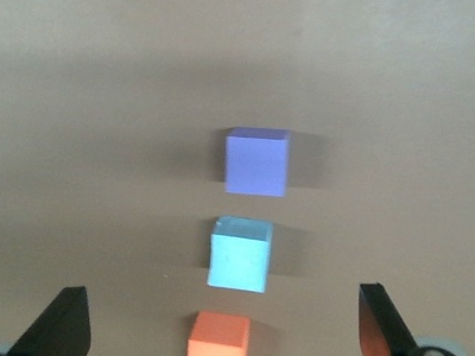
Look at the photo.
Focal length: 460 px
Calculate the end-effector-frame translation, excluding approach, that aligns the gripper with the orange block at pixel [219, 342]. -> It needs 27 mm left and 229 mm down.
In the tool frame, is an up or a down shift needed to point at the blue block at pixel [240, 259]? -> It's down.
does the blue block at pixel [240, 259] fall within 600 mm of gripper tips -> Yes
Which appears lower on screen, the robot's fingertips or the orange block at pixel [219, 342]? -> The orange block at pixel [219, 342] is lower in the picture.
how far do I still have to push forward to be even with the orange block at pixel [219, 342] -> 335 mm from the fingertips.
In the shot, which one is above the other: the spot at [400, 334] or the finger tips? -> In the shot, the finger tips are above the spot at [400, 334].
